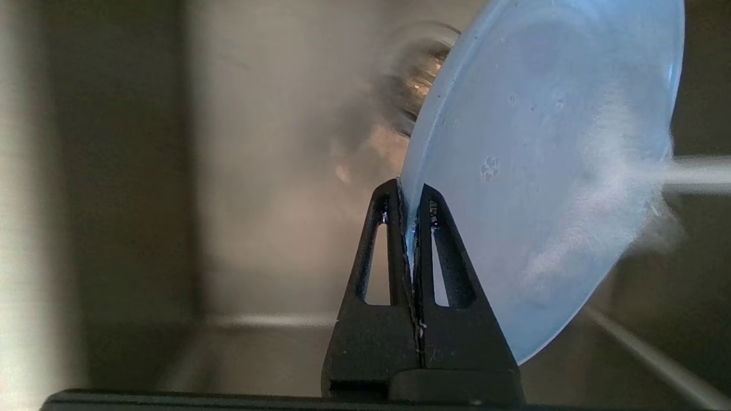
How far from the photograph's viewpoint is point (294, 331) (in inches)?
16.32

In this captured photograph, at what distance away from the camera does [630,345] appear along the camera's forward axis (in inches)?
15.77

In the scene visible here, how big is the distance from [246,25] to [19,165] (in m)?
0.251

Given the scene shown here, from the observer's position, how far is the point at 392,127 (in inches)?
15.58

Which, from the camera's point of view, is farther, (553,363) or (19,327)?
(553,363)

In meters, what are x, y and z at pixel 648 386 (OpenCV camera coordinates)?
(0.269, 0.168, 0.348)

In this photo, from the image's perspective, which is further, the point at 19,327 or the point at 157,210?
the point at 157,210

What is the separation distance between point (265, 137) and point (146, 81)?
0.443 feet

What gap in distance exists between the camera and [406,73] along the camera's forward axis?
1.258ft

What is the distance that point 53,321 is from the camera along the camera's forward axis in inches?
7.59

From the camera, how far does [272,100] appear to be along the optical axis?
14.83 inches

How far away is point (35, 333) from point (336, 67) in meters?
0.315

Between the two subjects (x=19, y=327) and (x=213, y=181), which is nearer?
(x=19, y=327)

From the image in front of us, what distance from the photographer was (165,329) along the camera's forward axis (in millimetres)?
297

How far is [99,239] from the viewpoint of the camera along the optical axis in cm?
21.3

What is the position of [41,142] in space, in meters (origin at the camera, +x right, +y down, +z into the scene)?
(-0.151, -0.032, 0.169)

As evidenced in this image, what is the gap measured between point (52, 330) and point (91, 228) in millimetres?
57
